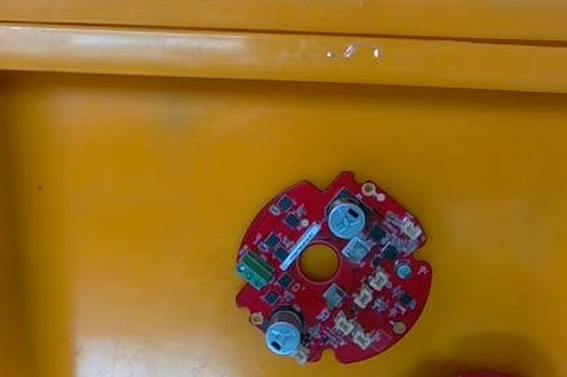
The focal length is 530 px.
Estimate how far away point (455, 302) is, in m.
0.268
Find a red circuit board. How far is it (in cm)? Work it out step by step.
Position in the image: (376, 287)
Edges: (263, 210), (407, 332)
Size in pixels = sqrt((407 - 263)**2 + (332 - 210)**2) = 189 px
Actual size ~ 9.1 cm
Depth = focal length * actual size / size in pixels = 530 * 9.1 / 189 = 25.5 cm
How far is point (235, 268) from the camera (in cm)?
26.2
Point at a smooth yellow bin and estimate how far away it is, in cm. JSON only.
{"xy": [156, 12], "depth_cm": 17.1}
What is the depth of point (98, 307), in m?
0.267
